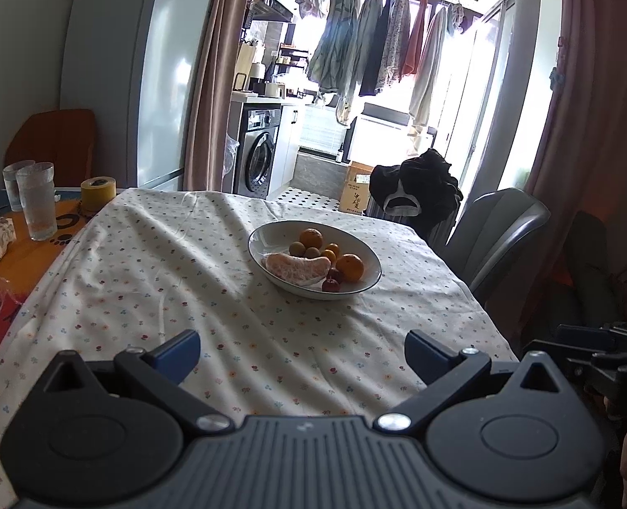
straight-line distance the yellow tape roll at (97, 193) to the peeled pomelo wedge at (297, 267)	43.3 cm
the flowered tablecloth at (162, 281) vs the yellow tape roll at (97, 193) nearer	the flowered tablecloth
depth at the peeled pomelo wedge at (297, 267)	42.8 cm
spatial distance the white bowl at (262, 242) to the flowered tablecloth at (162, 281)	16.7 cm
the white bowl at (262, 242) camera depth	48.0 cm
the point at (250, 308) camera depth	37.0 cm
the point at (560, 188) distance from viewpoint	96.6 cm
